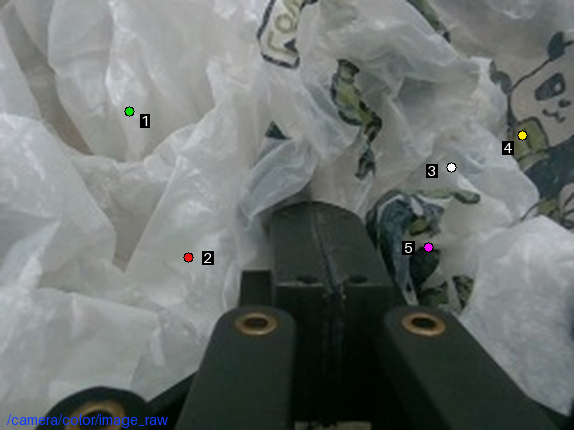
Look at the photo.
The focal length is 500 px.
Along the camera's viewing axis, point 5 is 13.8 cm out.
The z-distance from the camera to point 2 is 13.7 cm.
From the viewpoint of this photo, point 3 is 15.9 cm away.
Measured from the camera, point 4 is 17.6 cm away.
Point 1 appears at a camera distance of 17.9 cm.
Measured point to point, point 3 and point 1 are 11.4 cm apart.
